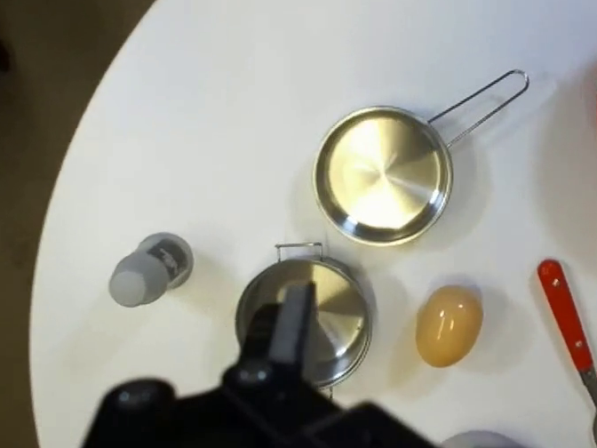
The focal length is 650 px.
The depth at the spot at (x=445, y=2) is 45.7 centimetres.
The straight-line distance between the fork near (x=568, y=324) and the spot at (x=436, y=187) is 14.3 centimetres.
Relative to the camera, the egg near (x=449, y=326) sits at a depth of 47.6 centimetres.
The small pan near (x=382, y=176) and the egg near (x=449, y=326) sit about 12.3 centimetres from each other.
From the lens, the small pan near (x=382, y=176) is about 48.7 centimetres away.
The camera's distance to the fork near (x=568, y=324) comes out to 47.1 centimetres.
Given the spot at (x=199, y=341) and the spot at (x=511, y=3), the farther one from the lens is the spot at (x=199, y=341).
The distance separating the spot at (x=543, y=96) and the spot at (x=445, y=2) is roughly 9.7 centimetres.
